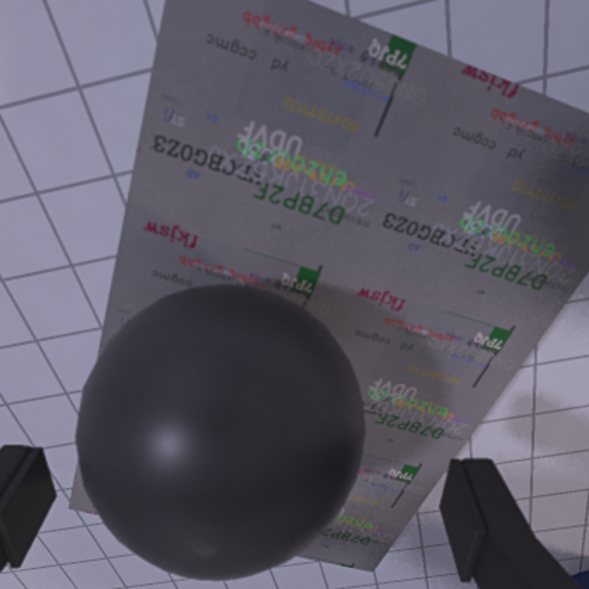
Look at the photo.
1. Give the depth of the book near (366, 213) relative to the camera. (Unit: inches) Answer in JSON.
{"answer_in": 4.9}
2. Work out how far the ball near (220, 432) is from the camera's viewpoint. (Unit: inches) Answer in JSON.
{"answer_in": 3.3}
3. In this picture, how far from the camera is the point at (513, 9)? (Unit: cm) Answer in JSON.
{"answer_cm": 11.8}
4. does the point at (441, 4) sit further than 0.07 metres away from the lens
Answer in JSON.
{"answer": true}
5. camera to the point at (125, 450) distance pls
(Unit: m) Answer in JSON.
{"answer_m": 0.085}
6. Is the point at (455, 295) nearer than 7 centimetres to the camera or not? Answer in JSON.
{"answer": false}
